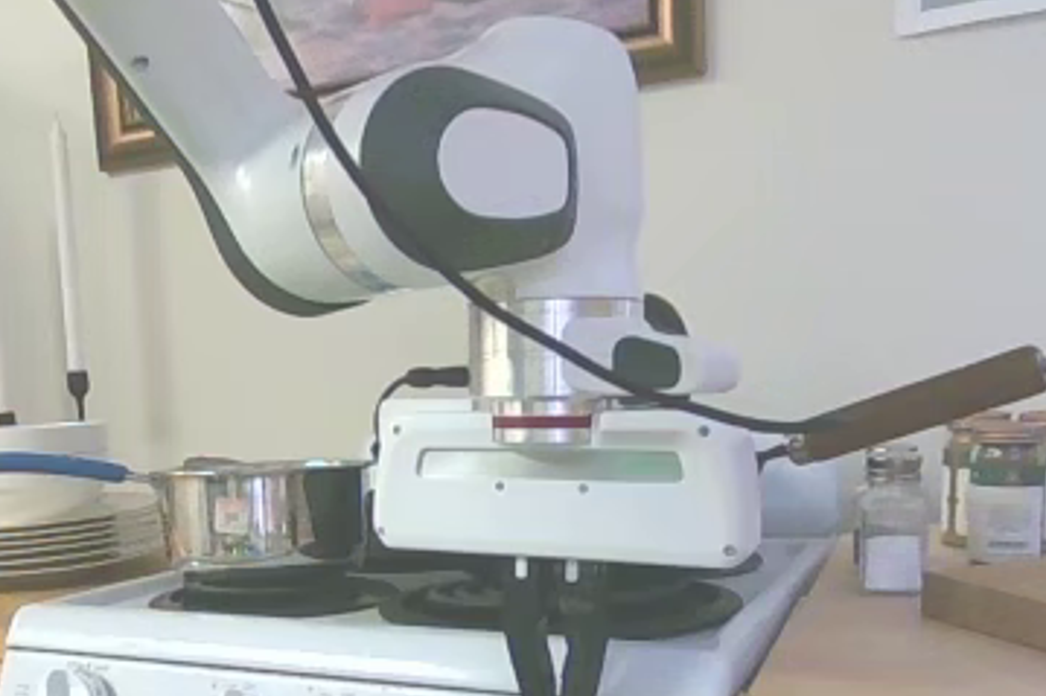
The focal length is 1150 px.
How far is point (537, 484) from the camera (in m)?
0.568
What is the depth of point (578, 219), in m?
0.510
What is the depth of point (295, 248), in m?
0.528
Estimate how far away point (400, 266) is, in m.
0.489
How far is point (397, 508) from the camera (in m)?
0.613
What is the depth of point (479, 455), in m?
0.587
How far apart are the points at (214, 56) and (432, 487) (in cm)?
23.4
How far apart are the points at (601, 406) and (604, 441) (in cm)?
1.9
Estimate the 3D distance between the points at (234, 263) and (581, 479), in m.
0.201
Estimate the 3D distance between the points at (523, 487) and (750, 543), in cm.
11.2
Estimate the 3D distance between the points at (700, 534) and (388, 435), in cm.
17.3
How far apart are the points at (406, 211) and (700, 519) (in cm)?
19.4
